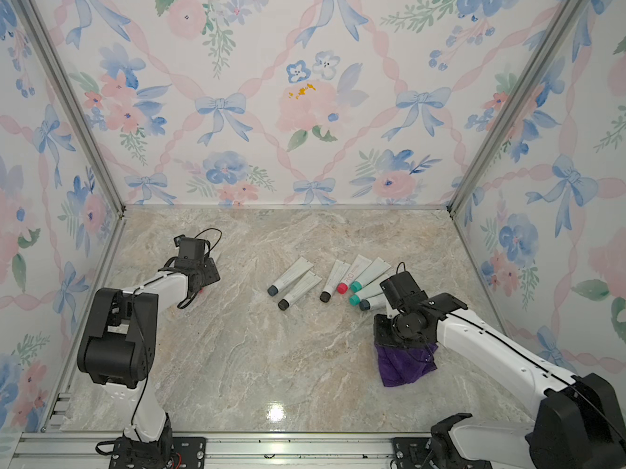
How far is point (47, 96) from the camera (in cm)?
87.7
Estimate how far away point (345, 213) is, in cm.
122.0
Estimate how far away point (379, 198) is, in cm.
125.4
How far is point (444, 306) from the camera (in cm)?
60.3
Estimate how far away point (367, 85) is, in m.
0.94
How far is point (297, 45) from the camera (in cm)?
86.1
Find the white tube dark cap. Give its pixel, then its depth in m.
(311, 280), 1.035 m
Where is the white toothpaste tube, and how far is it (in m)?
(378, 265), 1.071 m
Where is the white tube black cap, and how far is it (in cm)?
(326, 295), 98.7 cm
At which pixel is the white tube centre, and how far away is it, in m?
(303, 266), 1.075 m
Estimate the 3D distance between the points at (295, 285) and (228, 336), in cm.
23.6
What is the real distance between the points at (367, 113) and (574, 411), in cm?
82.0
